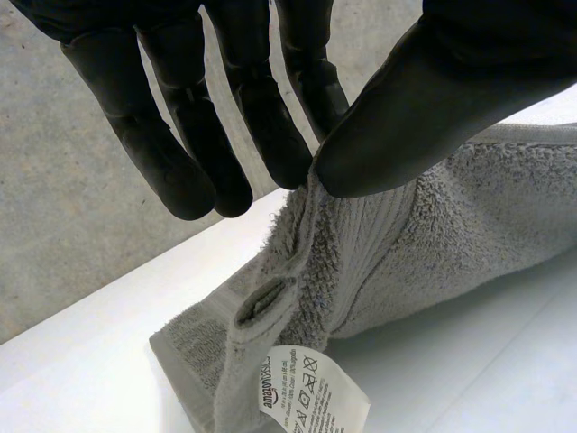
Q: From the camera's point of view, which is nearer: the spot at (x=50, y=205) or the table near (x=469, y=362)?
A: The table near (x=469, y=362)
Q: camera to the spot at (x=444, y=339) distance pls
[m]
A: Around 0.260 m
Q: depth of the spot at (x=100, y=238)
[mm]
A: Around 597 mm
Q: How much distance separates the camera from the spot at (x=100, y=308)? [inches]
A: Around 21.1 in
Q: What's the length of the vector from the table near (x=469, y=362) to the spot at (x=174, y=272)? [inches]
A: Around 17.0 in
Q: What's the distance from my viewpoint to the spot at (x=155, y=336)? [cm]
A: Around 39.5 cm
